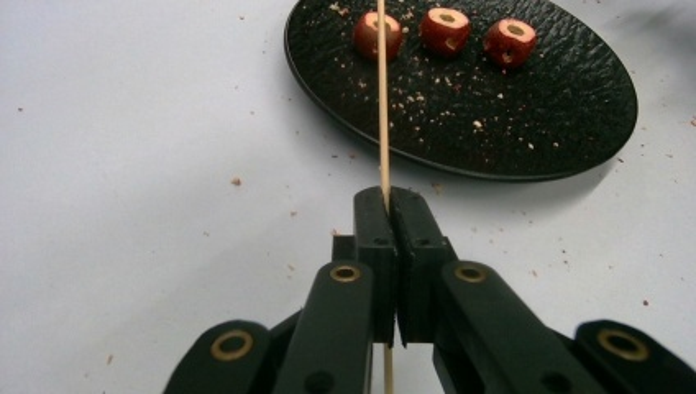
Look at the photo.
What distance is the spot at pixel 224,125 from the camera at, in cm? 18.9 cm
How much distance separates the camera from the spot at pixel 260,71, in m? 0.218 m
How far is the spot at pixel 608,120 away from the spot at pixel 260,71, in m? 0.200 m
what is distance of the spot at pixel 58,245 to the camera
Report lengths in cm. 14.3 cm
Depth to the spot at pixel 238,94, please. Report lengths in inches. 8.0 in
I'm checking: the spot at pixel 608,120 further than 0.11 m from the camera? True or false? true
